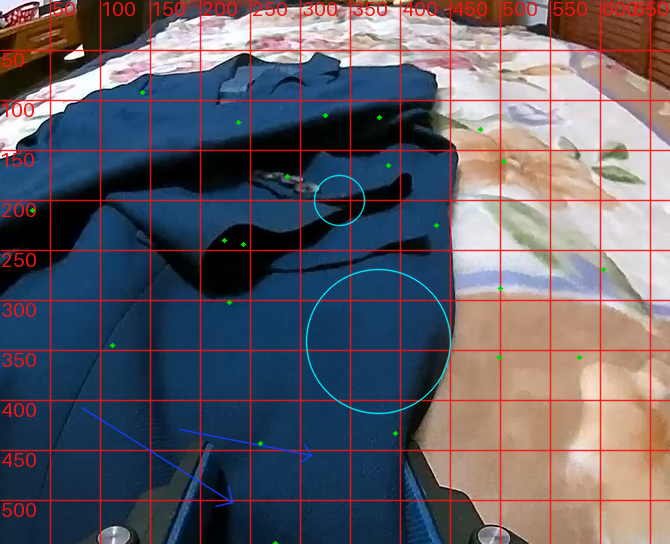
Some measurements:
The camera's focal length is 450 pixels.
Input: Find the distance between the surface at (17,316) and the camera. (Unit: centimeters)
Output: approx. 15.3 centimeters
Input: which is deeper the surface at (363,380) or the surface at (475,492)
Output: the surface at (363,380)
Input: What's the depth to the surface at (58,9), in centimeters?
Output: approx. 177.1 centimeters
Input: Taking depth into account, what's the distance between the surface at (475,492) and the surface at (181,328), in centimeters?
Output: approx. 11.2 centimeters
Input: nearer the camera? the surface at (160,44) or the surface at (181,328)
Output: the surface at (181,328)
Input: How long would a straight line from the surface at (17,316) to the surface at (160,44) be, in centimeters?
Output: approx. 139.4 centimeters
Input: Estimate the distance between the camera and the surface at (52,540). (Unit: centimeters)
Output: approx. 9.1 centimeters
